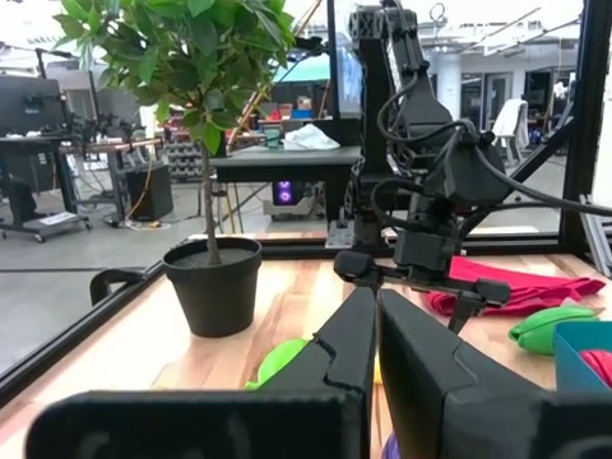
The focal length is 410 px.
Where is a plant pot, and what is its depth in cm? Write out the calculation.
Location: (216, 288)
Edges: (175, 287), (255, 287)
Size in the image = 255 - 175 = 80 px
Physical size ~ 9.6 cm
Distance = focal length * physical size / size in the image = 410 * 9.6 / 80 = 49.2 cm
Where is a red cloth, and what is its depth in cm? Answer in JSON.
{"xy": [542, 292], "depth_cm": 55.9}
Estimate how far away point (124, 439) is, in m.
0.04
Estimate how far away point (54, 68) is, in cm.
399.7
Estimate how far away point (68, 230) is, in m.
3.83
